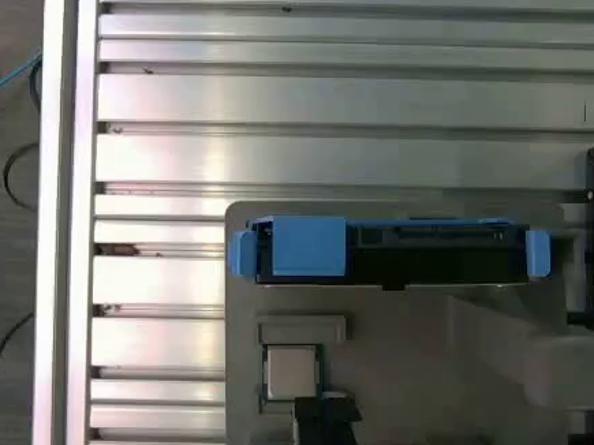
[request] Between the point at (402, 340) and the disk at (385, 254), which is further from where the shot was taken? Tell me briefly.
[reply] I think the point at (402, 340).
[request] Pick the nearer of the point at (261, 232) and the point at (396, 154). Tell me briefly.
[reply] That would be the point at (261, 232).
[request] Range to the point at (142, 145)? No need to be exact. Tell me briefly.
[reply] The point at (142, 145) sits about 0.35 m away.
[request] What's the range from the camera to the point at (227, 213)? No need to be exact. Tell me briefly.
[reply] Roughly 0.34 m from the viewpoint.
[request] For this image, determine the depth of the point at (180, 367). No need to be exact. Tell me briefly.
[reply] Looks like 0.35 m.
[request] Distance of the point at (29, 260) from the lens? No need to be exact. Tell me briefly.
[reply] Close to 1.18 m.
